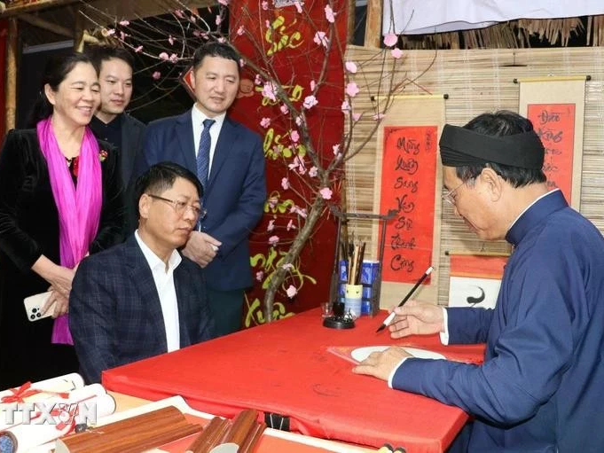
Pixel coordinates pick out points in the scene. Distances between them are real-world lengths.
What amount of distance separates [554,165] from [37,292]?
2.31 metres

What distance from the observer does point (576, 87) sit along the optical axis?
9.00ft

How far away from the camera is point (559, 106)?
2.77m

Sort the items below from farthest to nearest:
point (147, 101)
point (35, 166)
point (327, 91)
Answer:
point (147, 101), point (327, 91), point (35, 166)

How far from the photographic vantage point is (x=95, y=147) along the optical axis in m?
2.87

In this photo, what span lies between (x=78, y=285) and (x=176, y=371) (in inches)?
27.1

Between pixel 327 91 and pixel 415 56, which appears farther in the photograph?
pixel 327 91

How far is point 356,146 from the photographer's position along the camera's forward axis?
10.6 feet

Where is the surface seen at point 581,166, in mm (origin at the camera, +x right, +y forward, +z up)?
(1207, 2733, 260)

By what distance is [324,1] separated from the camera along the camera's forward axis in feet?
11.9

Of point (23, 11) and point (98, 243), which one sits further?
point (23, 11)

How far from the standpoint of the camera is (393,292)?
3.05 meters

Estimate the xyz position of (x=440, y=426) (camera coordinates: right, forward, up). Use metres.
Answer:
(0.26, 1.21, -0.38)

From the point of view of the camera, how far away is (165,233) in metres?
2.15

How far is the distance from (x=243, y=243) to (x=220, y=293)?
27 centimetres

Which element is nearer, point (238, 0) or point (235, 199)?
point (235, 199)

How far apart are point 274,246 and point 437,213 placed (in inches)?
47.0

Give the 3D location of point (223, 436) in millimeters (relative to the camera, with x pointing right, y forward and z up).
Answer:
(-134, 1092, -361)

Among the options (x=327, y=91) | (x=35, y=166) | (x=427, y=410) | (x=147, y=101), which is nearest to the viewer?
(x=427, y=410)

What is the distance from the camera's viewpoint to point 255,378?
1478mm

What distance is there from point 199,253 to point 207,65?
2.95ft

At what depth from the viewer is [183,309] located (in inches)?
86.8

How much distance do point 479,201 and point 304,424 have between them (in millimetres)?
667
